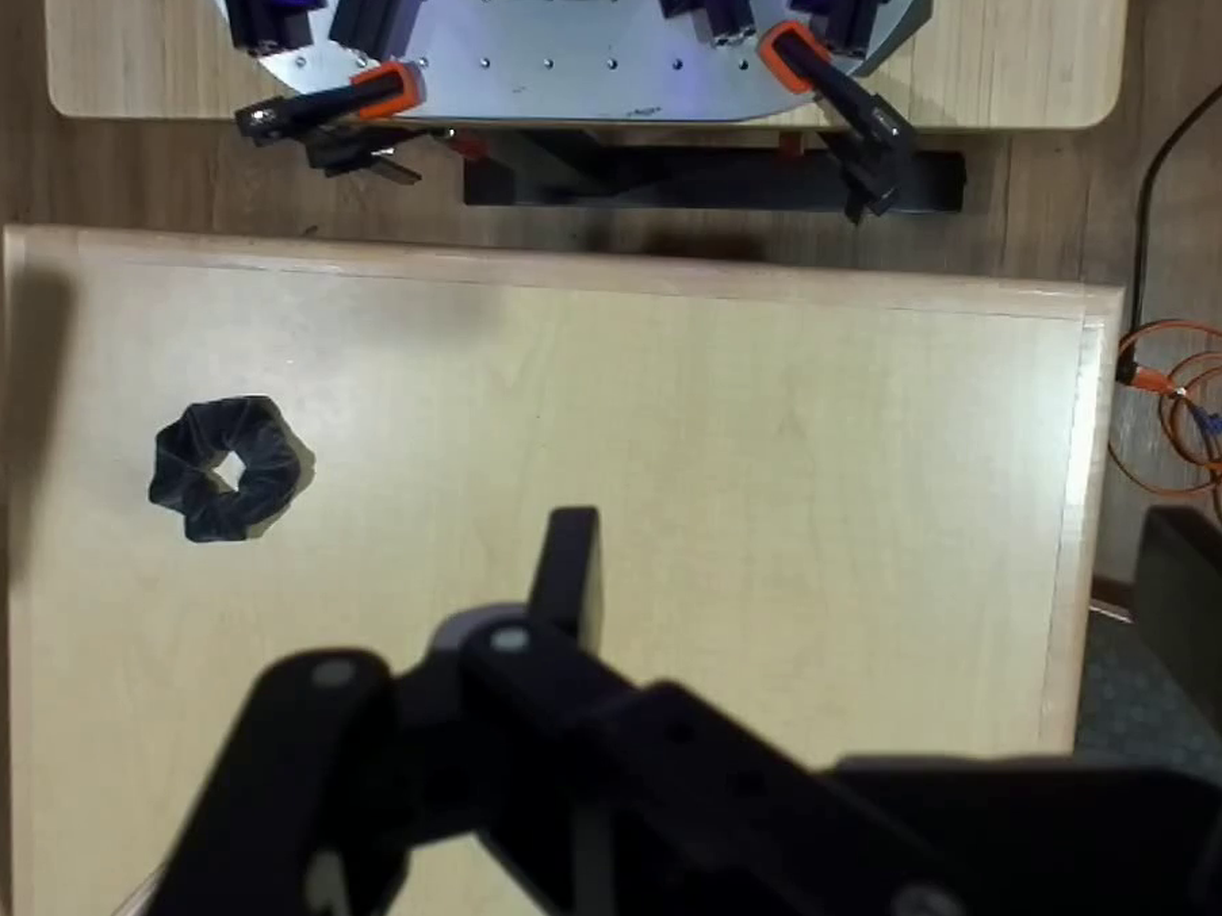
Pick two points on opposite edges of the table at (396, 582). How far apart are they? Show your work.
Actual size ≈ 74.9 cm
Edge pixels: (12, 582), (1088, 582)
Size in pixels = 1088 − 12 = 1076 px
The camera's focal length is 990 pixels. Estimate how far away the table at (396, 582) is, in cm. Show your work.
Distance from the camera = focal length × actual size / size in pixels = 990 × 74.9 / 1076 = 68.9 cm
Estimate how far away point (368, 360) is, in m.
0.669
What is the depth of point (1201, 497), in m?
1.365
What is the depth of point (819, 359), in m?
0.634
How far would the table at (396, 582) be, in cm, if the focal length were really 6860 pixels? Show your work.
Distance from the camera = focal length × actual size / size in pixels = 6860 × 74.9 / 1076 = 477.5 cm
